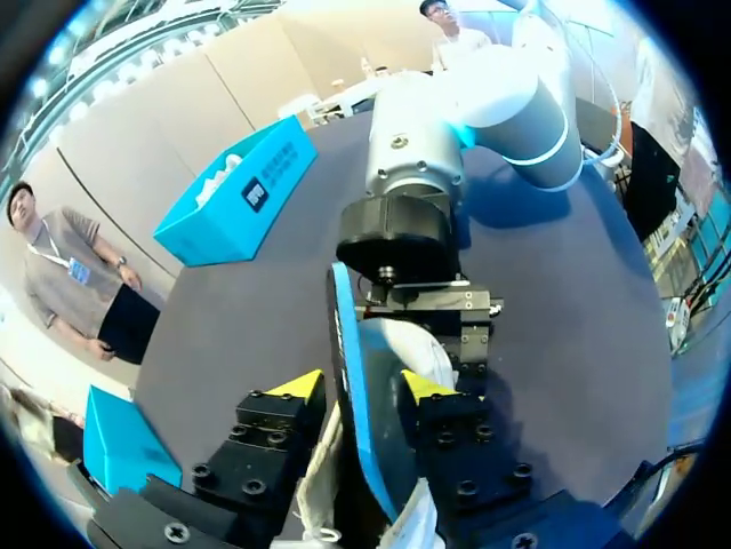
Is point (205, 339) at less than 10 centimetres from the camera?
no
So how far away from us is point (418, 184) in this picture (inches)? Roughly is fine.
7
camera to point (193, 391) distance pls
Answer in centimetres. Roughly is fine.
29
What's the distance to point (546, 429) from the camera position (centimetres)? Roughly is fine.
13
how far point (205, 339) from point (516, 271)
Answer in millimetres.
470
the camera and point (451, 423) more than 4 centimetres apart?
yes
